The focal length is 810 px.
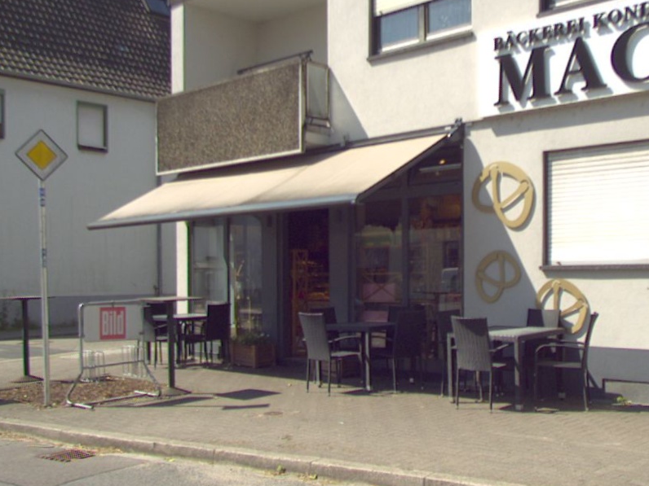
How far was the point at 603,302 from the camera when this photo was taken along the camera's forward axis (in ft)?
28.0

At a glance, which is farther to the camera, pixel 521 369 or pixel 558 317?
pixel 558 317

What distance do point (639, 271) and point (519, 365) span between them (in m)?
1.58

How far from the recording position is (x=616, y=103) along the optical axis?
8.49m

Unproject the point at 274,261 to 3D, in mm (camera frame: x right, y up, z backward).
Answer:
(-743, -286, -12399)

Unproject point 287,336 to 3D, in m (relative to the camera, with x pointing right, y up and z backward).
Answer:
(-0.53, -1.38, -12.28)

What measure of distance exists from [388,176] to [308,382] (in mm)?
3252

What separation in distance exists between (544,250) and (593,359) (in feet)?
4.33

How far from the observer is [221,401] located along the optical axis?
9.37 metres

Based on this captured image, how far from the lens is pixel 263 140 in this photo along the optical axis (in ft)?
38.3

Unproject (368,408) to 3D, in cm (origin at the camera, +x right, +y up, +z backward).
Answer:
(48, -169, -847)

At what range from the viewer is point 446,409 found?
27.8ft

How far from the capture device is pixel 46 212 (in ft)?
77.0

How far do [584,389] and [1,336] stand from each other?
58.0 feet

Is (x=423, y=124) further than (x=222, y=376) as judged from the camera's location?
No

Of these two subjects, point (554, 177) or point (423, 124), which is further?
point (423, 124)

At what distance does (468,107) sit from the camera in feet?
32.3

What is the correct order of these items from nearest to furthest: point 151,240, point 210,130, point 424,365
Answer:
1. point 424,365
2. point 210,130
3. point 151,240

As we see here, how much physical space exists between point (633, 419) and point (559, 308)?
1.75 meters

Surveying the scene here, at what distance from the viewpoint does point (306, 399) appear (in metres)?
9.39

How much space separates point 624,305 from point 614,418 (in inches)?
51.5

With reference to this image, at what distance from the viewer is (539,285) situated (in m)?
9.09

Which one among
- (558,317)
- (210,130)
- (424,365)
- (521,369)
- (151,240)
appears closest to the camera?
(521,369)
